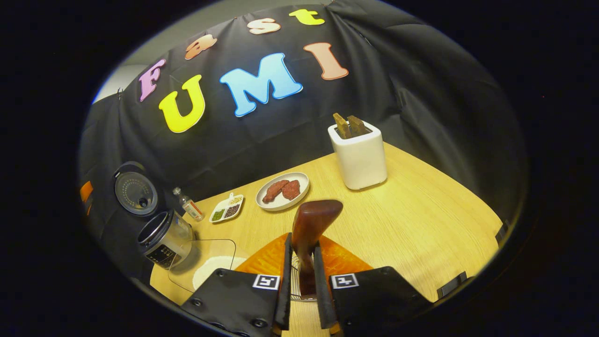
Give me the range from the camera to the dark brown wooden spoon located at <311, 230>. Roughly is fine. 9cm.
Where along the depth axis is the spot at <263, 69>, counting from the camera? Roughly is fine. 58cm.
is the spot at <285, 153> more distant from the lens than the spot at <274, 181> Yes.
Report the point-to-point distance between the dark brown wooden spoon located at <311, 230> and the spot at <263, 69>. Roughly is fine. 83cm.
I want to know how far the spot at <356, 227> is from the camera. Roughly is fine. 28cm.
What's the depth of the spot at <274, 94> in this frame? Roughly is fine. 65cm.
